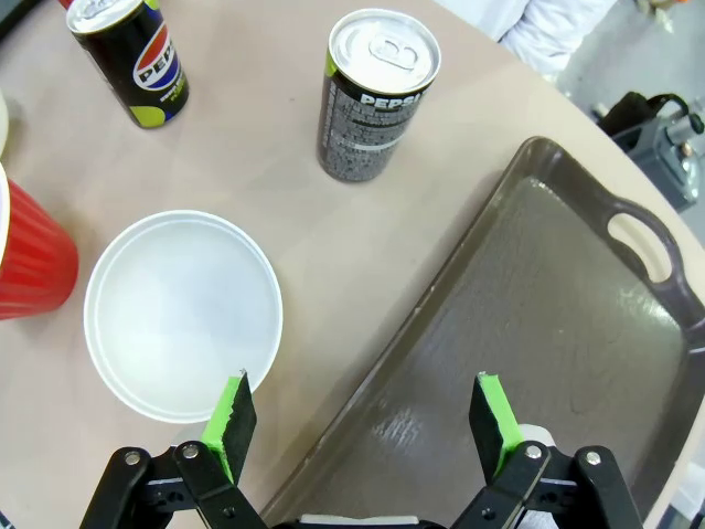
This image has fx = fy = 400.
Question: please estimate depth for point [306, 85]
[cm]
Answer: 27.8 cm.

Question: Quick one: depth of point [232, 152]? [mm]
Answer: Roughly 263 mm from the viewpoint.

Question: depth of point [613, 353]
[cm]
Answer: Depth: 26.7 cm.

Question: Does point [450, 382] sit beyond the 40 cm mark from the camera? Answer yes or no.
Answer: no

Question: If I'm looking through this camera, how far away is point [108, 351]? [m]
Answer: 0.202 m.

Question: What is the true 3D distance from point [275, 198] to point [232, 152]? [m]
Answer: Just about 0.047 m.

